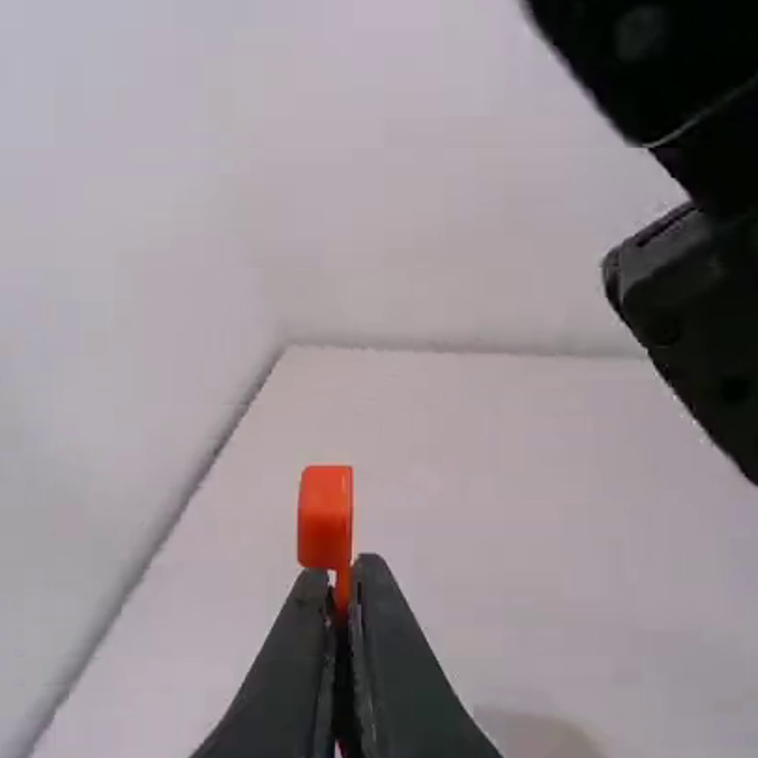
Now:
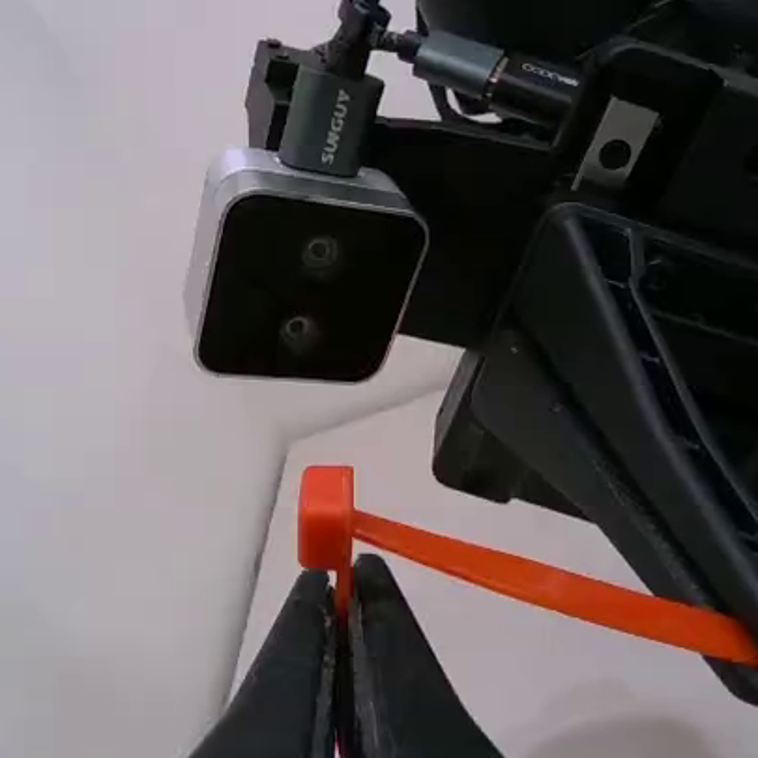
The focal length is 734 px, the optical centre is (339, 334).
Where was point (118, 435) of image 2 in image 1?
[142, 269]
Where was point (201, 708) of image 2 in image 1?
[128, 553]
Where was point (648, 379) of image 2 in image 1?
moved
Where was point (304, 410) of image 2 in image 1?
[316, 319]
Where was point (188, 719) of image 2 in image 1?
[113, 558]
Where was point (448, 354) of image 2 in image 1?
[475, 319]
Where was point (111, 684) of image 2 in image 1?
[57, 498]
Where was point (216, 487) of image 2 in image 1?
[211, 357]
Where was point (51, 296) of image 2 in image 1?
[127, 108]
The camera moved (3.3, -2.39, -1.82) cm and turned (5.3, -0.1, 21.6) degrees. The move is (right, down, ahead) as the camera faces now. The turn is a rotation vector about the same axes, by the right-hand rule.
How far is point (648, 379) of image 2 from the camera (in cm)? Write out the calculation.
Same point in image 1: it moved, so can't triangulate
Depth by eye ~ 10.6 cm
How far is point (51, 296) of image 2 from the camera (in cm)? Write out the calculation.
Same point in image 1: (127, 108)
Lens distortion: small
With the camera's turn undone = (127, 108) rotated by (-5.3, 0.1, -21.6) degrees = (78, 270)
Disparity in x = 78 - 51 = 27 px
Pixels from centre = 78 - 339 = -261 px
Depth = (focal length * move right - pixels from centre * move ahead) / disparity = (734 * 3.3 - (-261) * (-1.82)) / 27 = (2422.2 - 475.02) / 27 = 1947.18 / 27 = 72.1 cm
